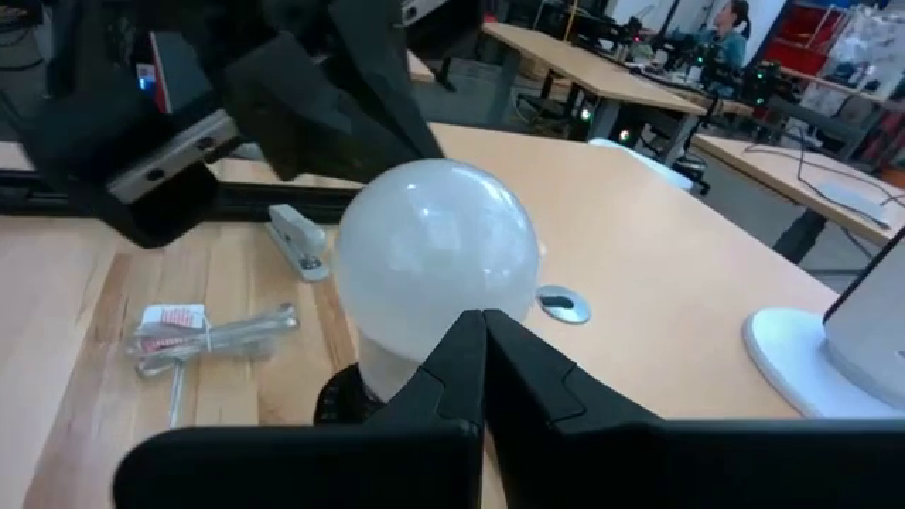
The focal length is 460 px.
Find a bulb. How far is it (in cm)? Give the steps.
Pixel: (434, 249)
Edge pixels: (347, 310), (520, 206)
Size in pixels = √((520 − 347)² + (310 − 206)²) = 202 px
Actual size ≈ 6.2 cm
Distance = focal length × actual size / size in pixels = 460 × 6.2 / 202 = 14.1 cm
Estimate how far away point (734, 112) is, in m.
2.867
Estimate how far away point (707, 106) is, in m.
2.602
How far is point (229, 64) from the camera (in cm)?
15.7
